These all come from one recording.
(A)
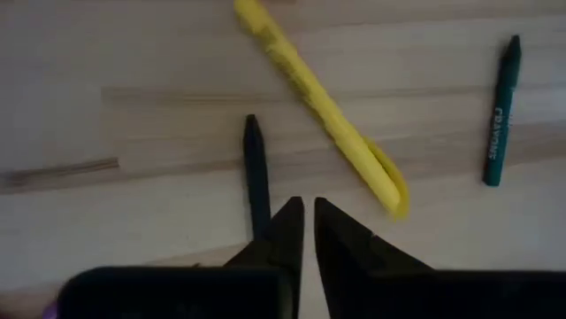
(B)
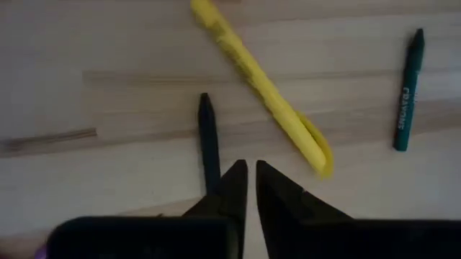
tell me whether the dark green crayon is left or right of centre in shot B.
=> Right.
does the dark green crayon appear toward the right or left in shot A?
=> Right.
